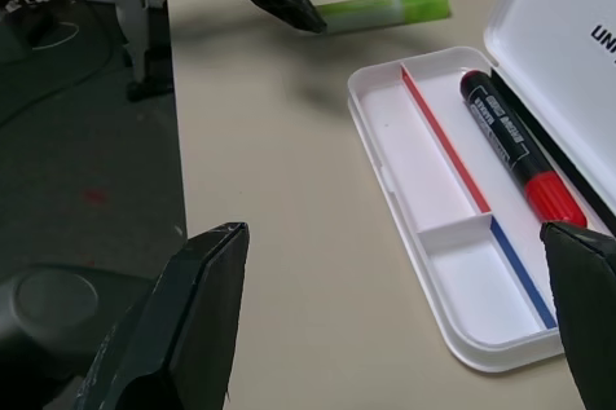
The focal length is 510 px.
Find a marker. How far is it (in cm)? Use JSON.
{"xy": [514, 146], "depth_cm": 24.8}
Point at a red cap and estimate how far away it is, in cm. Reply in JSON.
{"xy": [549, 195], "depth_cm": 22.5}
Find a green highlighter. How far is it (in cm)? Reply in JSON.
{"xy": [425, 4], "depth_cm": 36.5}
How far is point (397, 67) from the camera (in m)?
0.312
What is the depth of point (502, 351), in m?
0.181
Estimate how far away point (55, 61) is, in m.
1.886
